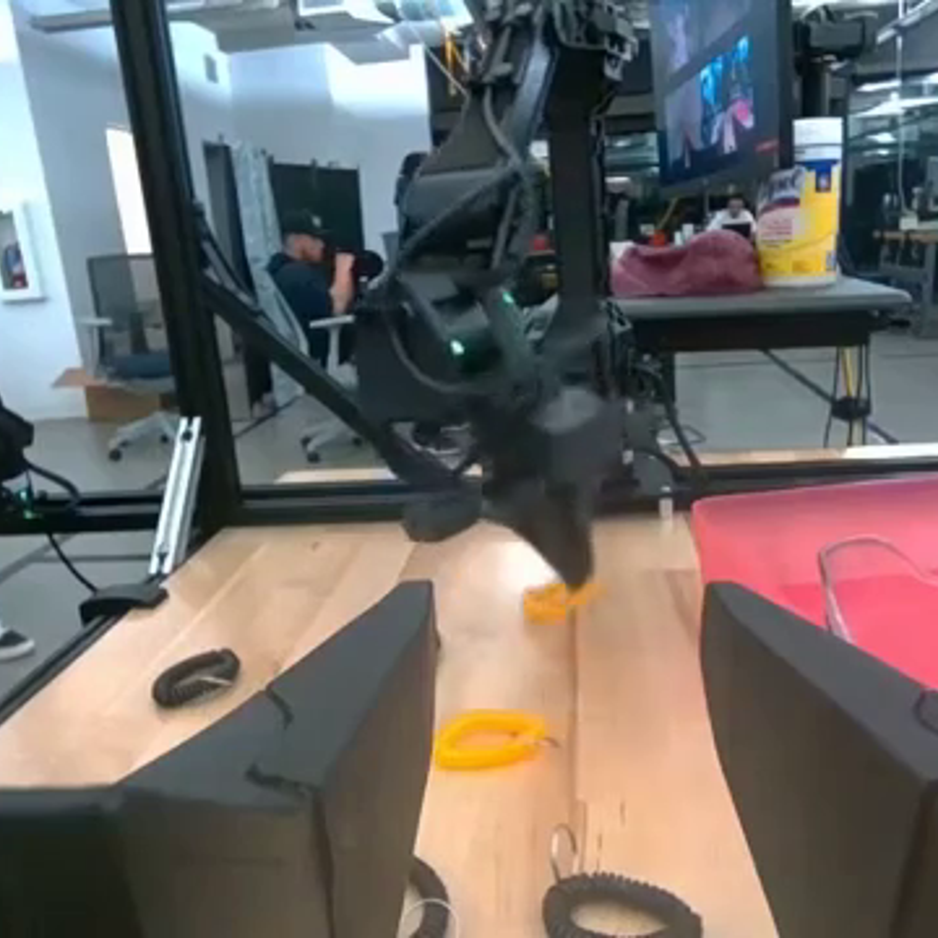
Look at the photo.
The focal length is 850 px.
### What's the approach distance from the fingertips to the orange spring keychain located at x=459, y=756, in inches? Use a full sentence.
Along where the gripper points, the separation between its tips and the orange spring keychain located at x=459, y=756 is 9.8 inches.

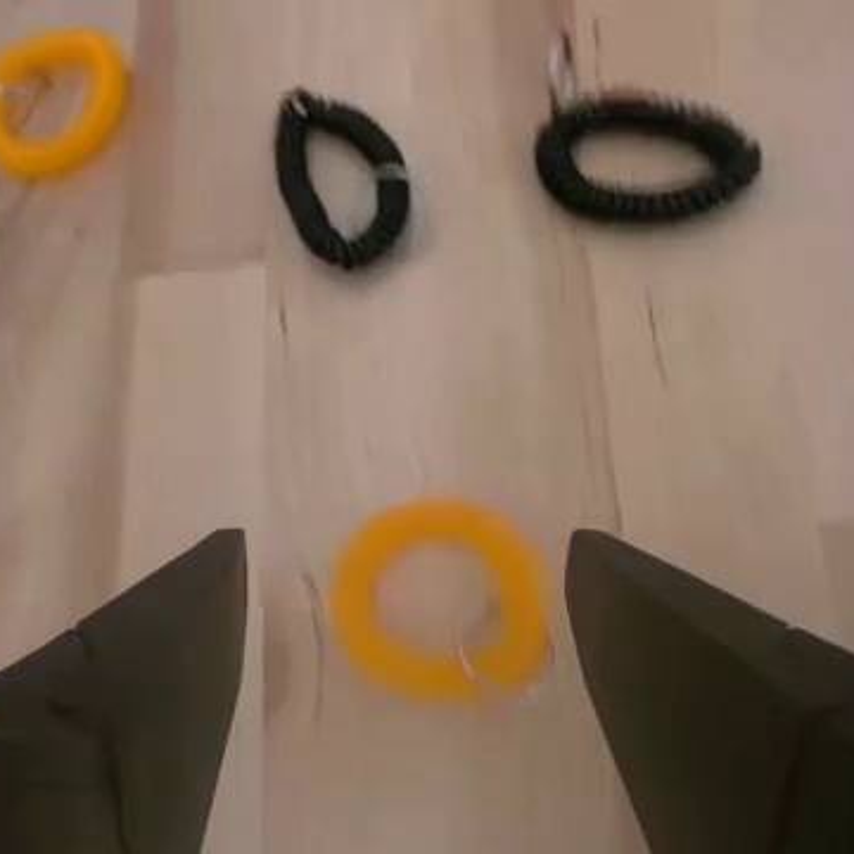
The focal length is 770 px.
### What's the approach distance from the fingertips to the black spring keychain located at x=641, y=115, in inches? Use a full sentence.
Along where the gripper points, the separation between its tips and the black spring keychain located at x=641, y=115 is 5.5 inches.

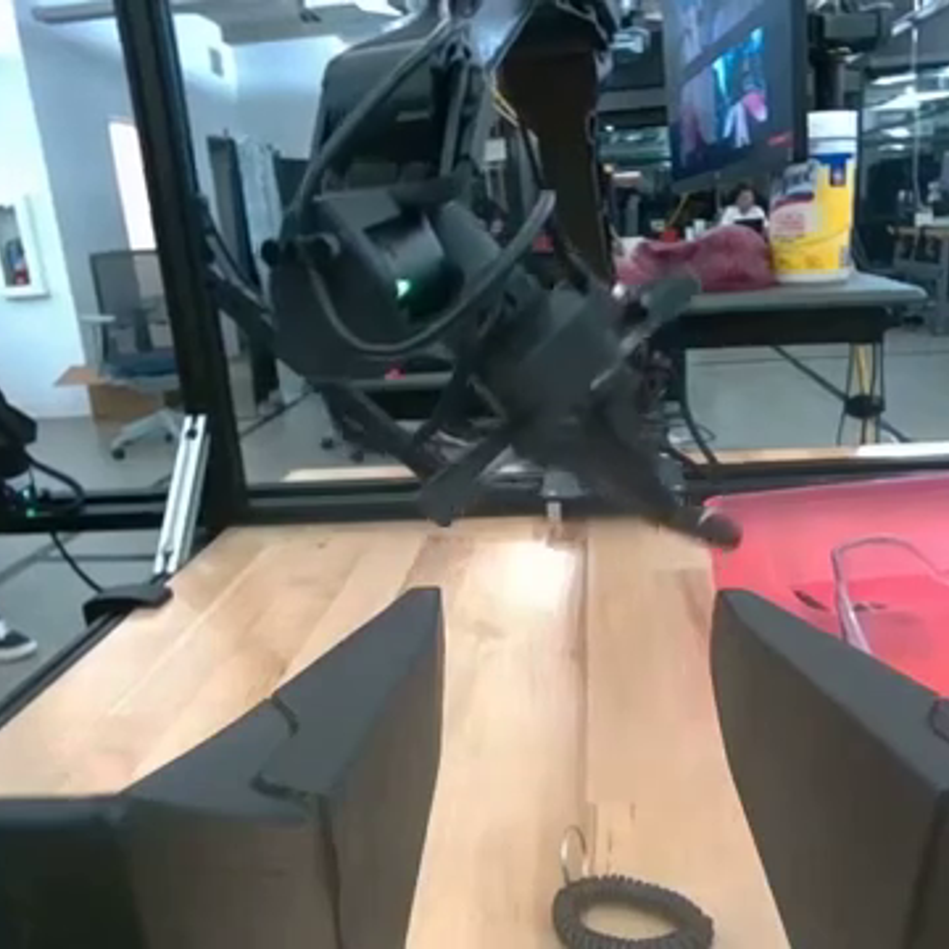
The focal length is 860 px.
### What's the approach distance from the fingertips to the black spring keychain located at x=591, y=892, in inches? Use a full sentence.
Along where the gripper points, the separation between its tips and the black spring keychain located at x=591, y=892 is 6.2 inches.

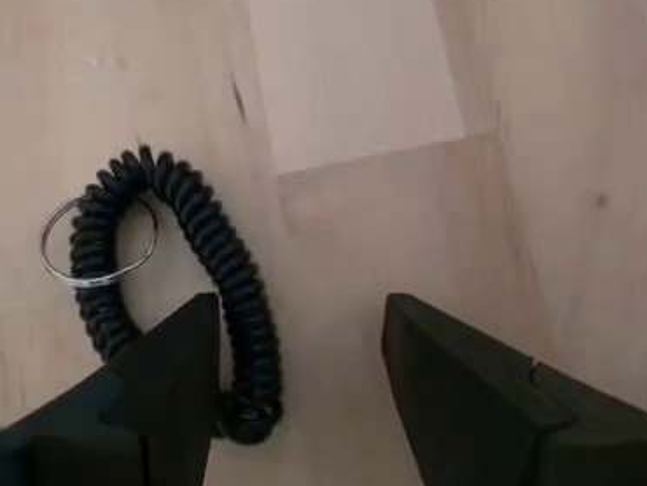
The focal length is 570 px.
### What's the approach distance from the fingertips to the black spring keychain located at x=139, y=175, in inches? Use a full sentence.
Along where the gripper points, the separation between its tips and the black spring keychain located at x=139, y=175 is 0.6 inches.

